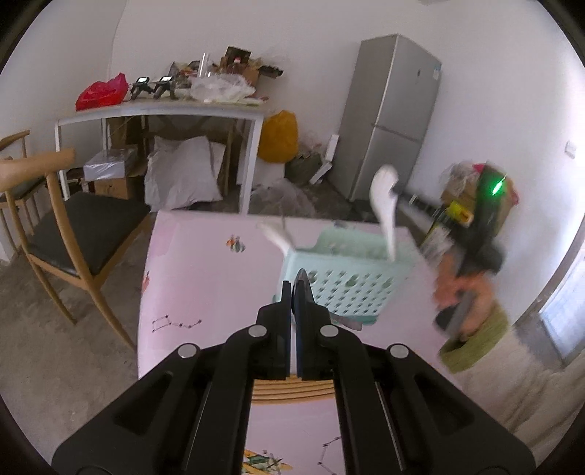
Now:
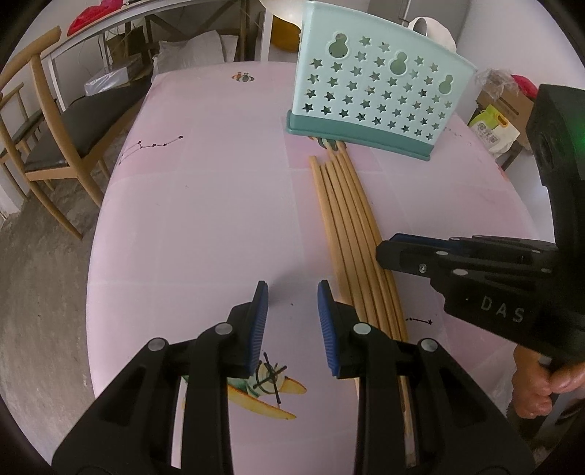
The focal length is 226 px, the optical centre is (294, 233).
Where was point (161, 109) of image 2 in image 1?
[175, 277]
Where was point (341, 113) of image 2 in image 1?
hidden
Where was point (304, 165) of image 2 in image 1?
hidden
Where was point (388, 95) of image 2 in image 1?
[343, 298]
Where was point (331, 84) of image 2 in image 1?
hidden
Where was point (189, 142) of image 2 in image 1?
[206, 325]
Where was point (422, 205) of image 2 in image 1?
hidden
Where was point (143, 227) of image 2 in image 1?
hidden
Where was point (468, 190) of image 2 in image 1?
[407, 336]
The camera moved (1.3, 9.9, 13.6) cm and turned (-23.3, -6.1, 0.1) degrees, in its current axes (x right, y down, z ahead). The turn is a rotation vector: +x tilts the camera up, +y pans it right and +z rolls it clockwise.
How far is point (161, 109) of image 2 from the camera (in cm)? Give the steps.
Match in image 1: (175, 277)
Lens distortion: too large to triangulate
Estimated depth ≈ 23.6 cm
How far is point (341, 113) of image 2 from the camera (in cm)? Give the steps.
Match in image 1: hidden, so can't triangulate
Estimated depth ≈ 20.0 cm
